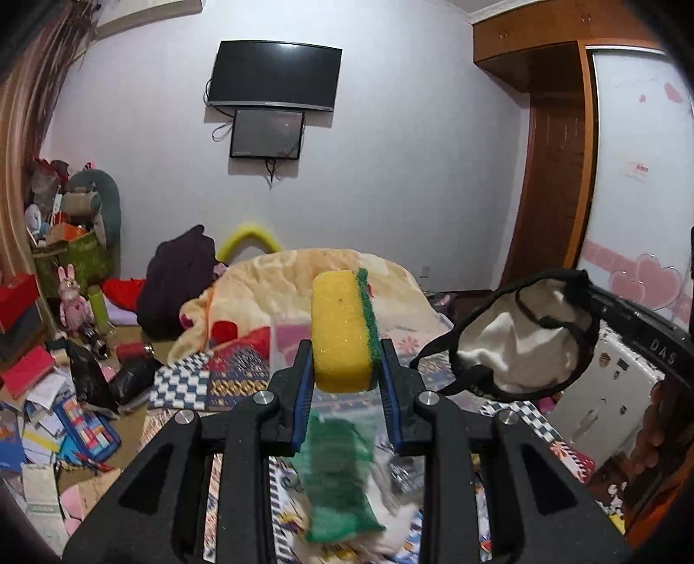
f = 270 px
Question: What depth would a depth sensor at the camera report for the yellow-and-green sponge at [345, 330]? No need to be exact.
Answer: 0.1 metres.

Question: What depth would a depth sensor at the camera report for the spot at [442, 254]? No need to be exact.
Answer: 2.0 metres.

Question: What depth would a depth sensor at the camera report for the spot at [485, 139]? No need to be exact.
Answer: 1.7 metres.

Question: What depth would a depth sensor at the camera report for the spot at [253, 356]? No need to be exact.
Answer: 0.5 metres.

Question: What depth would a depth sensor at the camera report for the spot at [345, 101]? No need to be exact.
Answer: 1.3 metres.

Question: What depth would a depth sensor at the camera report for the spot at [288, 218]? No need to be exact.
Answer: 1.5 metres.

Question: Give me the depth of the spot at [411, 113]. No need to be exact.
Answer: 1.5 metres.

